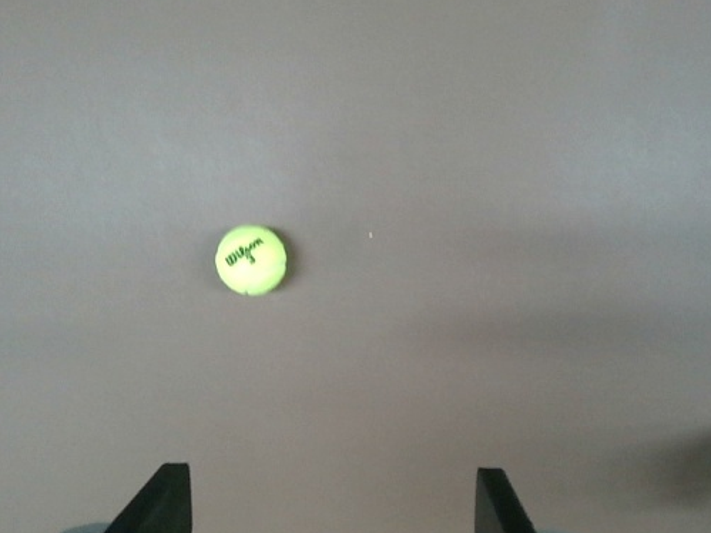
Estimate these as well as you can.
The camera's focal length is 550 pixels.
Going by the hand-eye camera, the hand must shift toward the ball up.
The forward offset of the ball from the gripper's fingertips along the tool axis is 366 mm.
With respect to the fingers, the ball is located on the left.
